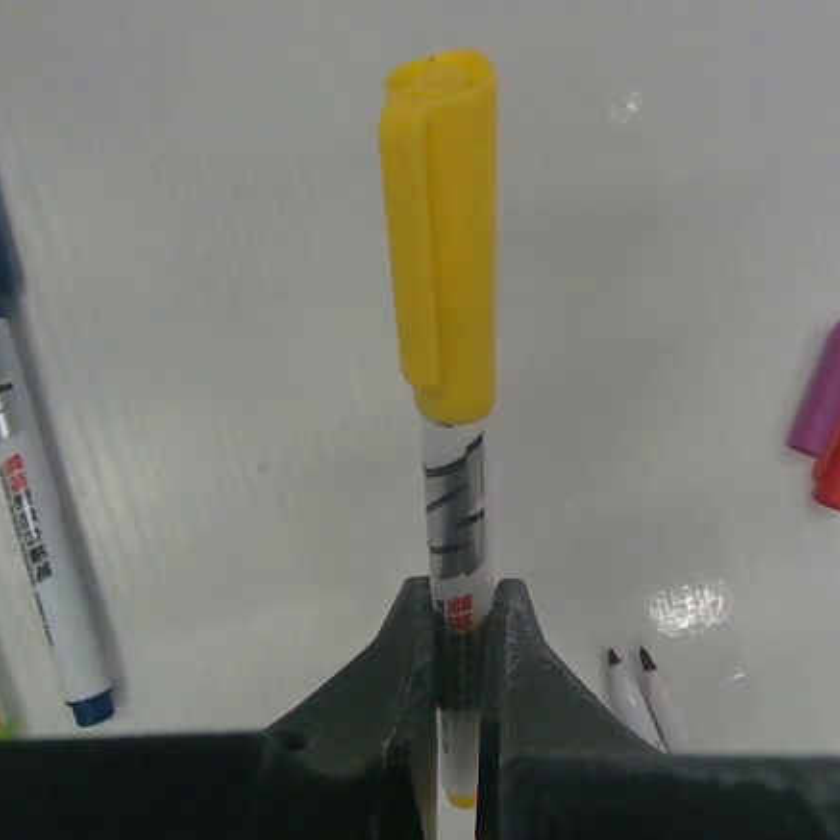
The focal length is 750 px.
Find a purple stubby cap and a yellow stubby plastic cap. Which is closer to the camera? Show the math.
Purple stubby cap: pixel (825, 398), depth ~ 22.8 cm
Yellow stubby plastic cap: pixel (437, 123), depth ~ 7.1 cm
Comparison: 7.1 < 22.8
Closer: yellow stubby plastic cap
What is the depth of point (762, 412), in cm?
23.1
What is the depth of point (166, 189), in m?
0.183
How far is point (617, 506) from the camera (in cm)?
22.1
